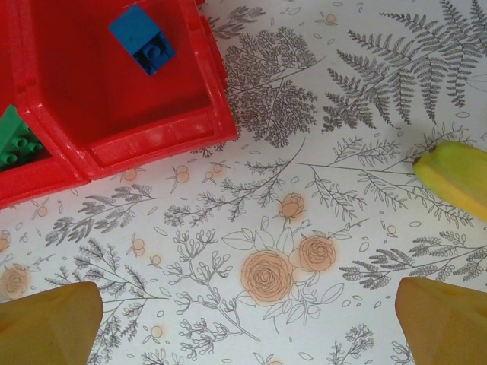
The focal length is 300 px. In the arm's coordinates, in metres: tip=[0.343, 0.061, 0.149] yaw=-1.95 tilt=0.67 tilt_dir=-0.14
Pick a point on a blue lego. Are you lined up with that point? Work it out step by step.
Blue lego: at (143, 38)
Going straight down, the gripper lands at: (280, 266)
Error right in the picture: about -0.097 m
Error up in the picture: about 0.178 m
Picture right, in the arm's axes = (cos(yaw), sin(yaw)) = (cos(-1.95), sin(-1.95)) = (-0.370, -0.929)
Picture up, in the arm's axes = (-sin(yaw), cos(yaw)) = (0.929, -0.370)
Move = error right * picture right + error up * picture up = -0.097 * (-0.370, -0.929) + 0.178 * (0.929, -0.370) = (0.201, 0.024) m
New position = tip + move = (0.343, 0.061) + (0.201, 0.024) = (0.544, 0.085) m
Distance to move = sqrt(0.201^2 + 0.024^2) = 0.202 m
Lined up (within 0.02 m)? 0.202 >= 0.02, so no
